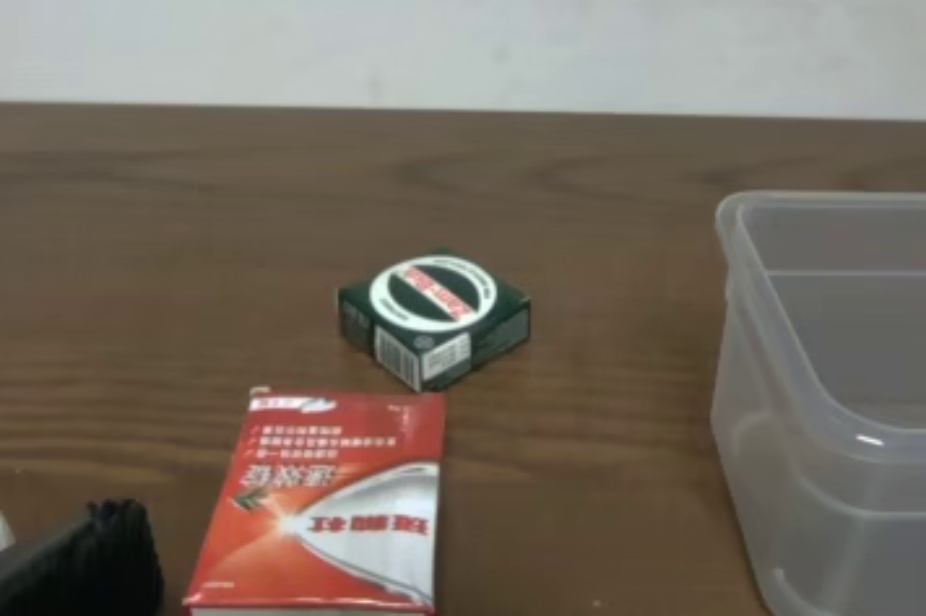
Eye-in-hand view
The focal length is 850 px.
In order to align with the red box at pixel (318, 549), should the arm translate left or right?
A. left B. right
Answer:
A.
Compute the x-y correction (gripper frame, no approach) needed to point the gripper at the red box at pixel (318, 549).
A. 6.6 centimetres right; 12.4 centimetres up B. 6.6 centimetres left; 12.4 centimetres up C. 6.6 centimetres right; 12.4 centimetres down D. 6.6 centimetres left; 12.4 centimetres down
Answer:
D.
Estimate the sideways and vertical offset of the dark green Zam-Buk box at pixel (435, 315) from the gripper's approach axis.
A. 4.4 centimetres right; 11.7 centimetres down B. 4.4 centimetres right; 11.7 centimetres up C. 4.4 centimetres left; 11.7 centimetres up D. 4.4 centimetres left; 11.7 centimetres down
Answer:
D.
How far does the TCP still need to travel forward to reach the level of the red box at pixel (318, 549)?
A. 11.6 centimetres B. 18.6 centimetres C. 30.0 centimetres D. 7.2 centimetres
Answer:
A.
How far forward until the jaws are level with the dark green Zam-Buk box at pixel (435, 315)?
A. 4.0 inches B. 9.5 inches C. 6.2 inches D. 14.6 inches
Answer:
B.
